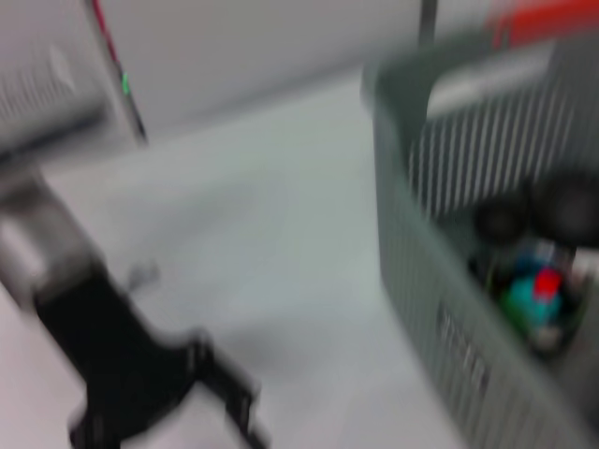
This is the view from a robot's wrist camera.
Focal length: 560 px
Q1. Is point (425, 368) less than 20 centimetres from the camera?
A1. no

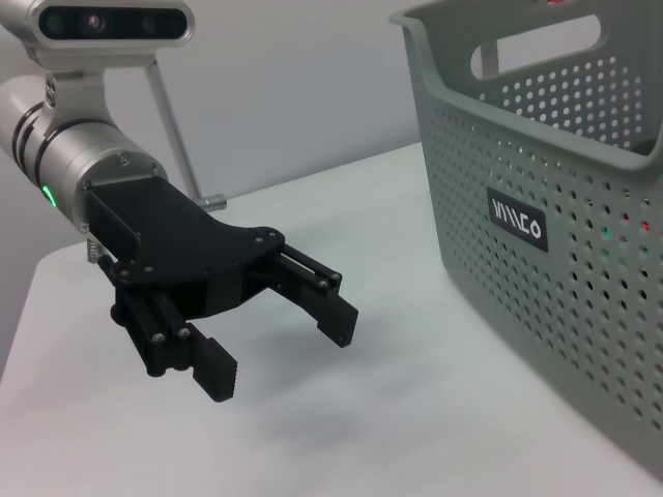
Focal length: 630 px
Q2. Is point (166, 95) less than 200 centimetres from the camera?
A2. yes

